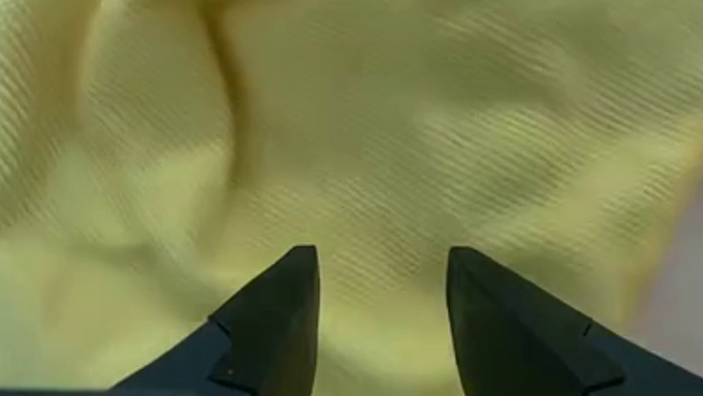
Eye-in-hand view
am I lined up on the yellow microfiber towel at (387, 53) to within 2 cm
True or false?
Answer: False.
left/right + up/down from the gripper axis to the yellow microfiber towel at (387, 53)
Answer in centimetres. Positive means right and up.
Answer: 0.1, 3.6
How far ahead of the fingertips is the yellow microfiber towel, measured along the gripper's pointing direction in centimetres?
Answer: 3.9
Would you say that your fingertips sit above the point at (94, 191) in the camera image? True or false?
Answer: False.
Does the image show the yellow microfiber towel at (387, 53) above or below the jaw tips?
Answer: Above.
